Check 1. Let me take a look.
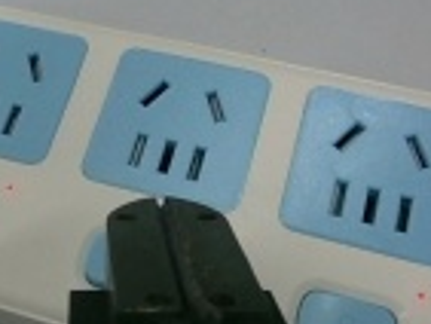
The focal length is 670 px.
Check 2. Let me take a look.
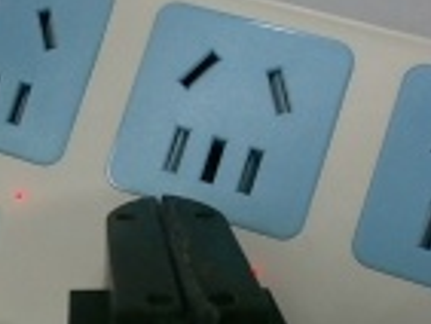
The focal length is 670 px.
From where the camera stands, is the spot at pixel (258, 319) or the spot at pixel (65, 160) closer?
The spot at pixel (258, 319) is closer to the camera.
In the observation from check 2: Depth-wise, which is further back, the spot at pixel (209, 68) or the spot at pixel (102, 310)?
That would be the spot at pixel (209, 68).
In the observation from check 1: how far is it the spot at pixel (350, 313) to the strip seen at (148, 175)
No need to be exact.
That's roughly 5 centimetres.
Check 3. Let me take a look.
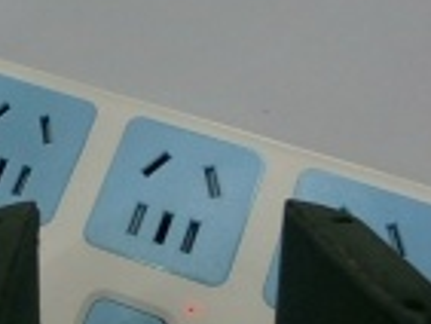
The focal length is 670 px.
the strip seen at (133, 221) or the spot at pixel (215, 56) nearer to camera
It's the strip seen at (133, 221).
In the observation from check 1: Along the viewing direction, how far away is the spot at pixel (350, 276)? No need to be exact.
Maybe 13 centimetres.
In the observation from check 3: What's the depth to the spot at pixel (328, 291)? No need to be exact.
9 centimetres, roughly.
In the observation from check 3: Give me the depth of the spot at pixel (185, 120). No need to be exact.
The depth is 16 centimetres.
